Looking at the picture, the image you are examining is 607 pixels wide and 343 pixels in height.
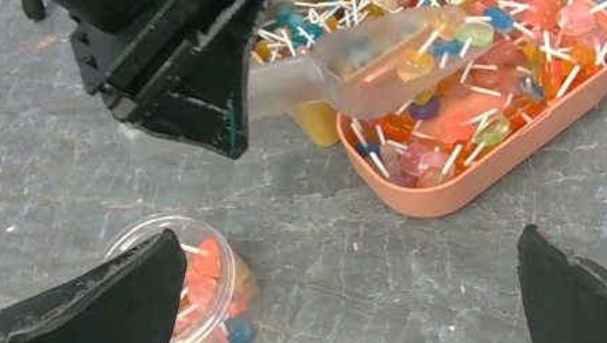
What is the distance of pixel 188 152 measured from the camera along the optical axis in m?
0.461

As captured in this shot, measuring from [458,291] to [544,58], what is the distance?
0.521 ft

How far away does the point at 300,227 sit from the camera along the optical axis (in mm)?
399

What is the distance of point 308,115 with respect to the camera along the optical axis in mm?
400

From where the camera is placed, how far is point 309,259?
38.5 centimetres

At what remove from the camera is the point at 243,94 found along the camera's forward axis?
1.002 ft

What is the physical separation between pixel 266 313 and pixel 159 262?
9.78 inches

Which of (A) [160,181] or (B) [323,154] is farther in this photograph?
(A) [160,181]

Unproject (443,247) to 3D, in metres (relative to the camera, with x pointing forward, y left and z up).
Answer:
(0.363, -0.087, -0.047)

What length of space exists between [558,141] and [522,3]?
0.320 ft

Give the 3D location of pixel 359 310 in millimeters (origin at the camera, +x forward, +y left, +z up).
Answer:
(357, -35, -84)

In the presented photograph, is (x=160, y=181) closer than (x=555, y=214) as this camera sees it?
No

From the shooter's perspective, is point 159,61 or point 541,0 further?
point 541,0

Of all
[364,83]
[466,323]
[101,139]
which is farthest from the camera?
[101,139]

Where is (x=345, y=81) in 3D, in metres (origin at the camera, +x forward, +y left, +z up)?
(0.356, -0.026, 0.054)

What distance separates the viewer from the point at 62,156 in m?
0.495

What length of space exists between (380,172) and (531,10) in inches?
5.98

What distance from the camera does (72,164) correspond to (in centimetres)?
48.7

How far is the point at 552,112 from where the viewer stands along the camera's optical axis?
0.345 m

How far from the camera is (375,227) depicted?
1.257 feet

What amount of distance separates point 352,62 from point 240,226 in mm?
136

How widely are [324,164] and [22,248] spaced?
232 mm

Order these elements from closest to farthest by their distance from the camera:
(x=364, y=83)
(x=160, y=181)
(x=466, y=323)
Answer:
(x=466, y=323) < (x=364, y=83) < (x=160, y=181)
